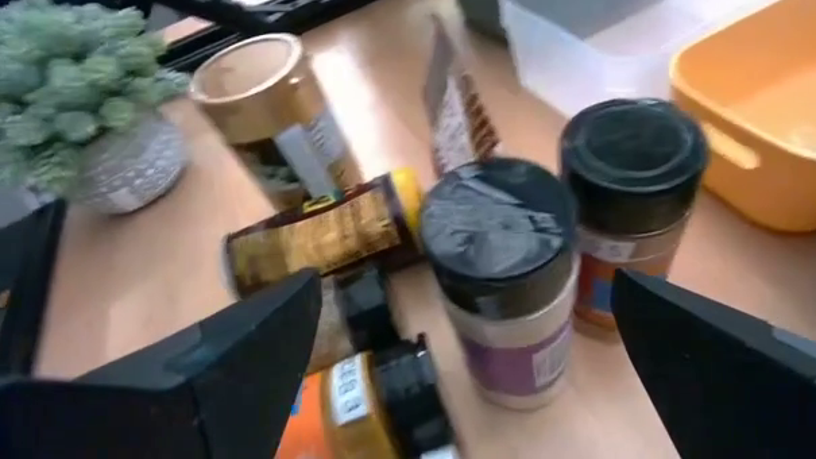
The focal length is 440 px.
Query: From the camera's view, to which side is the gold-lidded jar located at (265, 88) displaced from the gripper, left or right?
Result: left
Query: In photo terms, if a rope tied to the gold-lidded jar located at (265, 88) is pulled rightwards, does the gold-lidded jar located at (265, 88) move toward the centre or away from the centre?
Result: toward the centre
